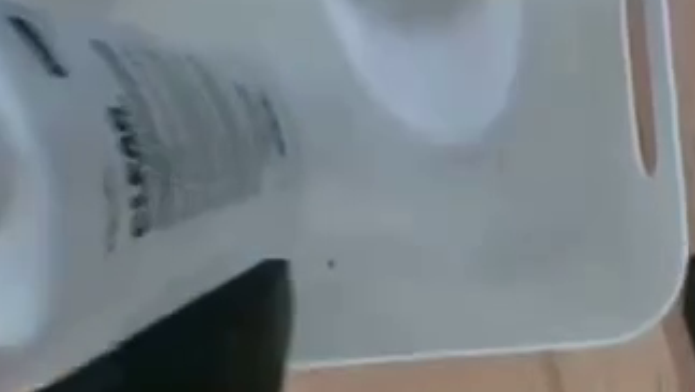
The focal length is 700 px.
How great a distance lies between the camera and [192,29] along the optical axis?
0.26m

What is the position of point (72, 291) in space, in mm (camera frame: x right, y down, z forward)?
(-46, 16, 125)

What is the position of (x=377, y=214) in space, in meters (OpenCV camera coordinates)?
(0.012, 0.007, 0.259)

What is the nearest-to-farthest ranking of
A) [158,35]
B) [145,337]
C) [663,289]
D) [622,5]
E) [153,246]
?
[145,337] < [153,246] < [663,289] < [622,5] < [158,35]

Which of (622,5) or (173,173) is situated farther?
(622,5)

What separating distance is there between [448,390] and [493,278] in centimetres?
4.7

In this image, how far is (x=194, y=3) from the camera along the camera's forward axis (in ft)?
0.85

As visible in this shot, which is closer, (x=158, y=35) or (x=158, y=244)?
(x=158, y=244)

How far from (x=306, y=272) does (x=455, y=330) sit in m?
0.09

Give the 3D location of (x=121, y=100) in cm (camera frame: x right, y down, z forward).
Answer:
(-4.5, -2.0, 14.6)

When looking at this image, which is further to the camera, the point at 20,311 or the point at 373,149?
the point at 373,149

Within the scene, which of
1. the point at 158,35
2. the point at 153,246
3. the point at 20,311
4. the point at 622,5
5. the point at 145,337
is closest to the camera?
the point at 145,337

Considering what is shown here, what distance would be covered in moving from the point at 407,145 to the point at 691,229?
10.9 cm

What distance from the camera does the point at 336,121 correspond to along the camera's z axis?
0.26 metres

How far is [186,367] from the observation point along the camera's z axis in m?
0.07

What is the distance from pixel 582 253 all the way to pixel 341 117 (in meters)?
0.10

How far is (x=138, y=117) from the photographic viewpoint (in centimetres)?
15.0

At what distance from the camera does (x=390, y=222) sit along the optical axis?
25.9 centimetres

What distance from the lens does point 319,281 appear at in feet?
0.87

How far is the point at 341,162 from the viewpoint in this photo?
25.9cm

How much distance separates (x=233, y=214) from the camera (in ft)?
0.67

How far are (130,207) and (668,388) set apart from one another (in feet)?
0.68

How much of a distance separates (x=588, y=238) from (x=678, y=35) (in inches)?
3.16
